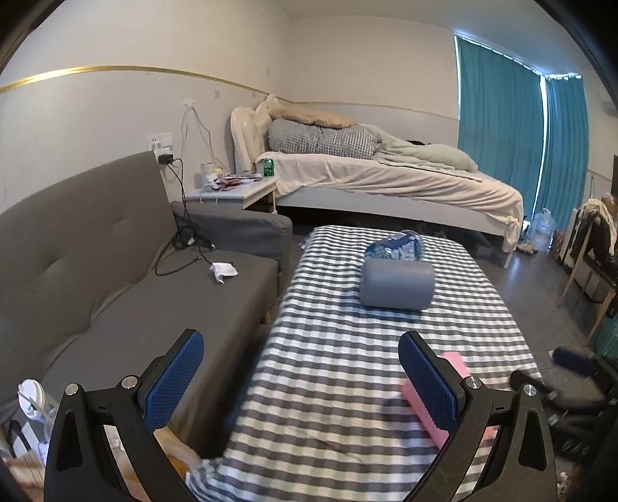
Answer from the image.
Query: I need to know: is the spot at pixel (335, 99) nearer the camera than the spot at pixel (358, 196) is?
Result: No
Query: I need to know: is the spot at pixel (452, 173) nearer the camera than the spot at pixel (467, 271) is?
Result: No
Query: I need to know: is the spot at pixel (496, 232) nearer the camera than the spot at pixel (224, 431) is?
Result: No
Query: Not the pixel distance, the real one: how far is the spot at pixel (467, 271) from the spot at pixel (238, 129)? Round it. Write numbers in words.
Result: One hundred fifty-three centimetres
Query: Find the depth of the spot at pixel (238, 129). Round it. Write numbers in words.
Result: One hundred thirty-seven centimetres
